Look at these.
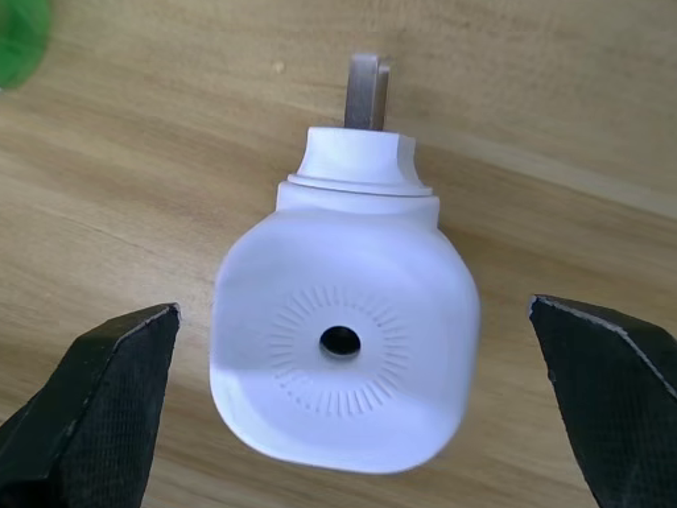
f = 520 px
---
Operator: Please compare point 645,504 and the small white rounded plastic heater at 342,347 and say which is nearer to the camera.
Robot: point 645,504
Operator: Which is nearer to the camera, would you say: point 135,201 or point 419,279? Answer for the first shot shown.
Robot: point 419,279
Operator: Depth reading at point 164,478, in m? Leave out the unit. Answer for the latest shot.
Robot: 0.153
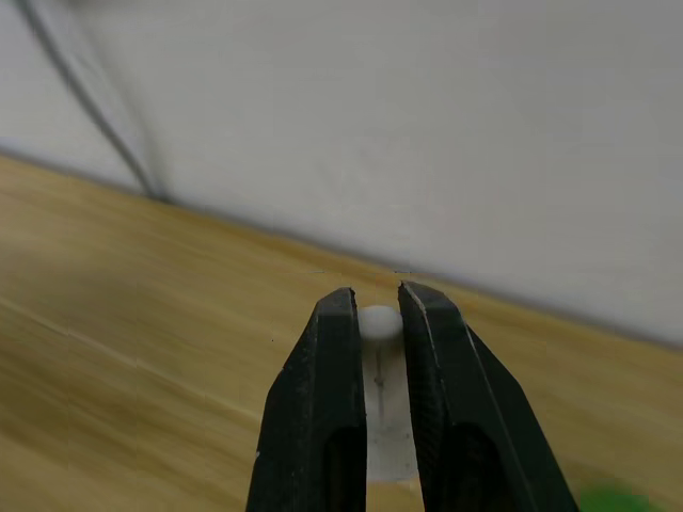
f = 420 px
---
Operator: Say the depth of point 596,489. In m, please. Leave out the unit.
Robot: 0.162
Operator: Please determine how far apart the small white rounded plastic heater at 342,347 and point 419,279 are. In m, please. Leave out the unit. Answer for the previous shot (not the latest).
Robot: 0.020
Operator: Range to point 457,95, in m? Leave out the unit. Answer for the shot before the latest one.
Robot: 0.126
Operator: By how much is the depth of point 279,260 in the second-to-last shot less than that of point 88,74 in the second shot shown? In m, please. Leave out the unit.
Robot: 0.126
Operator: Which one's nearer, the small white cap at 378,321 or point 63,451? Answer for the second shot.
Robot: small white cap at 378,321
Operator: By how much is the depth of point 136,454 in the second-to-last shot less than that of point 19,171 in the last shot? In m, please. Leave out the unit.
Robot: 0.245
